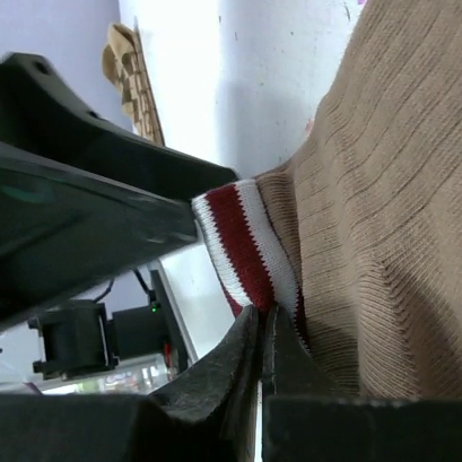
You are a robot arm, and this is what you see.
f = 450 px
[request] In 'from the camera, the striped cuff is on the ___ of the ribbed tan fabric sock near [452, 206]', which option is incorrect, left or right?
[reply] right
[request] When painting this scene from back to front, would the ribbed tan fabric sock near [452, 206] be painted after the striped cuff?
[reply] yes
[request] If you listed the objects in the order a Hebrew reader scans a line, which comes last, the striped cuff or the ribbed tan fabric sock near [452, 206]?
[reply] the striped cuff
[request] A list sorted from nearest to farthest from the camera puts the striped cuff before the ribbed tan fabric sock near [452, 206]. Is that order correct or wrong?
[reply] wrong
